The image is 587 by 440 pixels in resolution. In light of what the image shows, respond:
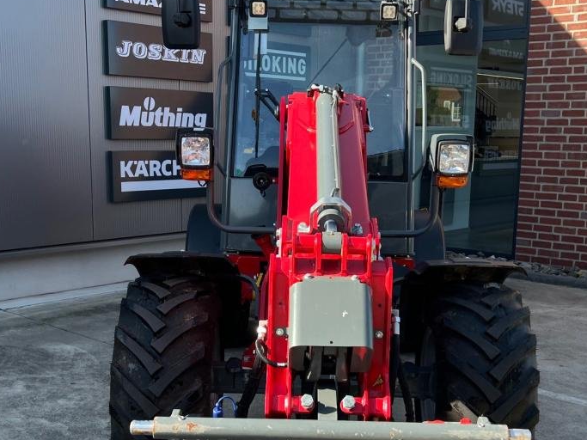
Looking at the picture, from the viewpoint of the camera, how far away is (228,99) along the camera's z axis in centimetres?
442

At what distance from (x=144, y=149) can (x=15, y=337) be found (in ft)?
8.93

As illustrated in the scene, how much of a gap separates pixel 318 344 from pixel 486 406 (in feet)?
3.30

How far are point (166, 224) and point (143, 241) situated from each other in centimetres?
32

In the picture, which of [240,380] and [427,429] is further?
[240,380]

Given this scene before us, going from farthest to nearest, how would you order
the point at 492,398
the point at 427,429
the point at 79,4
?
the point at 79,4
the point at 492,398
the point at 427,429

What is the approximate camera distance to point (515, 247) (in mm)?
9457

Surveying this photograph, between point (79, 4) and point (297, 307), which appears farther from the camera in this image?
point (79, 4)

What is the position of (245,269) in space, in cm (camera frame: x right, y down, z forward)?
(-25, 26, 410)

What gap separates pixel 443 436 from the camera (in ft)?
8.14

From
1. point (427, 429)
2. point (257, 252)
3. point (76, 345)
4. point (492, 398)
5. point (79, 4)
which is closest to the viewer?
point (427, 429)

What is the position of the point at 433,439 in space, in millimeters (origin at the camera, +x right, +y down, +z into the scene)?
(444, 695, 2473)

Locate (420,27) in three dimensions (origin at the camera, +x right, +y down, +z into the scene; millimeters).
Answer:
(1572, -2359, 9995)

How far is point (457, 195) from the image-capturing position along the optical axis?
1010cm

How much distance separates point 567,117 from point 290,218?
6.63 m

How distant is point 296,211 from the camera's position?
3.32 metres

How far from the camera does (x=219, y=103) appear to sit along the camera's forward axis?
15.1ft

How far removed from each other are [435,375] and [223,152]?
1.71 meters

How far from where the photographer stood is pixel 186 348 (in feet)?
11.2

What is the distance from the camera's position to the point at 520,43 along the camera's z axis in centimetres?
942

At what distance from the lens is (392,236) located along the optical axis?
12.5 ft

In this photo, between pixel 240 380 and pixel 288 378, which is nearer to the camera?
pixel 288 378

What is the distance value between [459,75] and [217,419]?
8.11 meters
